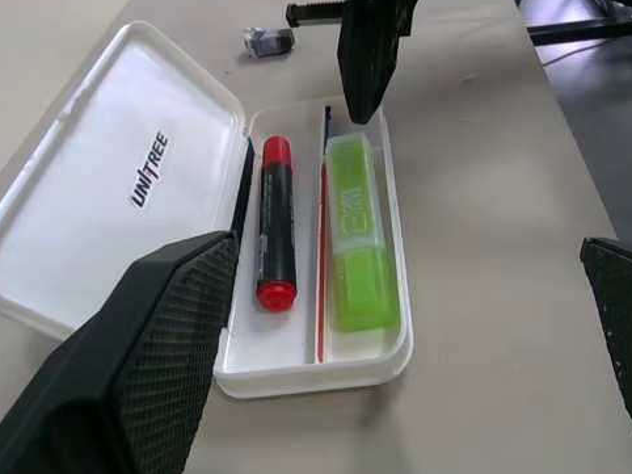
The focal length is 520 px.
Query: If this image were projected onto a thin translucent screen, which side of the green marker at x=365, y=282 would the lid seem to be on, right or left, to someone standing beside the projector?
Result: Left.
Query: Between saying the lid is on the photo's right and saying it is on the photo's left, which is accurate, the second or the first?
Result: The second.
